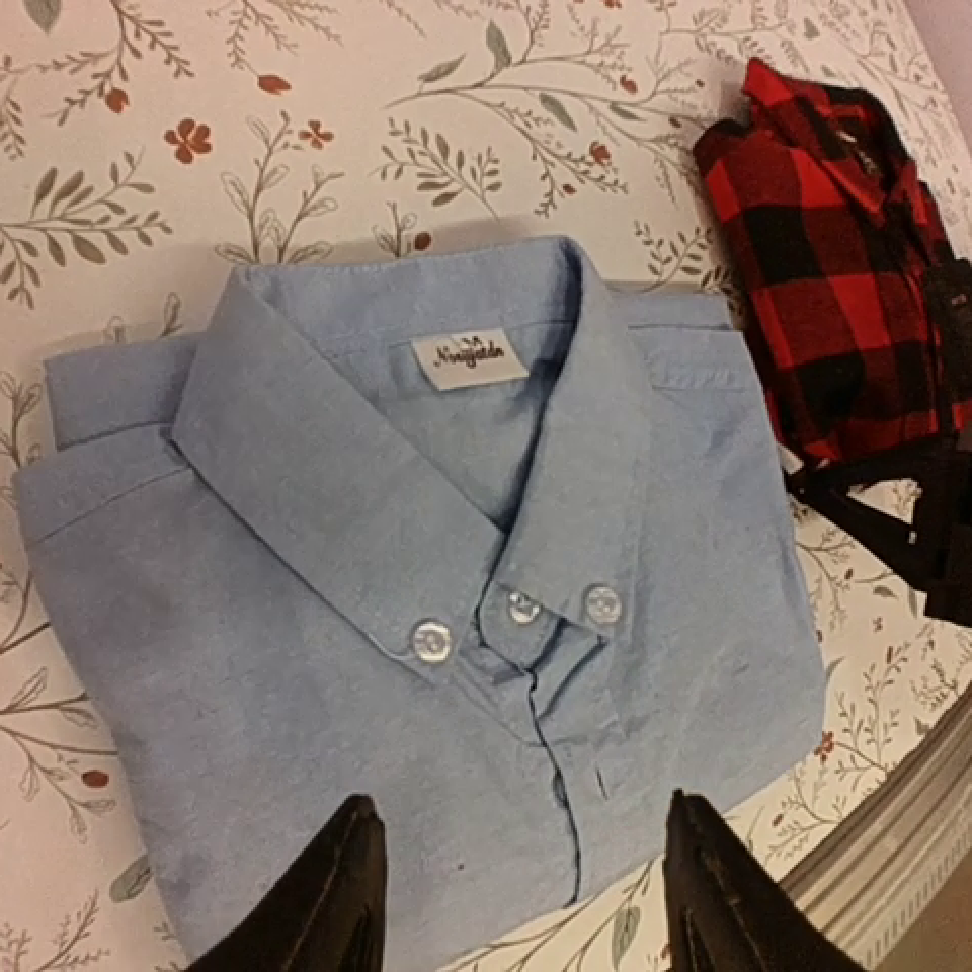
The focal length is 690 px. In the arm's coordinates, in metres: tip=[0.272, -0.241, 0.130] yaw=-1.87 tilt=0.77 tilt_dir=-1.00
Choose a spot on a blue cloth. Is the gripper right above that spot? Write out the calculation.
Blue cloth: at (262, 501)
Going straight down, the gripper lands at: (343, 708)
Error right in the picture ~ -0.021 m
Error up in the picture ~ 0.054 m
Picture right, in the arm's axes = (cos(yaw), sin(yaw)) = (cos(-1.87), sin(-1.87)) = (-0.295, -0.956)
Picture up, in the arm's axes = (-sin(yaw), cos(yaw)) = (0.956, -0.295)
Move = error right * picture right + error up * picture up = -0.021 * (-0.295, -0.956) + 0.054 * (0.956, -0.295) = (0.058, 0.004) m
Target = tip + move = (0.272, -0.241) + (0.058, 0.004) = (0.330, -0.237) m
Length of the move = sqrt(0.058**2 + 0.004**2) = 0.058 m
Lined up (within 0.02 m)? 0.058 >= 0.02, so no
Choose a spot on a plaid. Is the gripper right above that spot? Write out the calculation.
Plaid: at (835, 231)
Going straight down, the gripper lands at: (343, 708)
Error right in the picture ~ 0.224 m
Error up in the picture ~ 0.190 m
Picture right, in the arm's axes = (cos(yaw), sin(yaw)) = (cos(-1.87), sin(-1.87)) = (-0.295, -0.956)
Picture up, in the arm's axes = (-sin(yaw), cos(yaw)) = (0.956, -0.295)
Move = error right * picture right + error up * picture up = 0.224 * (-0.295, -0.956) + 0.190 * (0.956, -0.295) = (0.116, -0.270) m
Target = tip + move = (0.272, -0.241) + (0.116, -0.270) = (0.388, -0.511) m
Length of the move = sqrt(0.116**2 + (-0.270)**2) = 0.294 m
Lined up (within 0.02 m)? 0.294 >= 0.02, so no
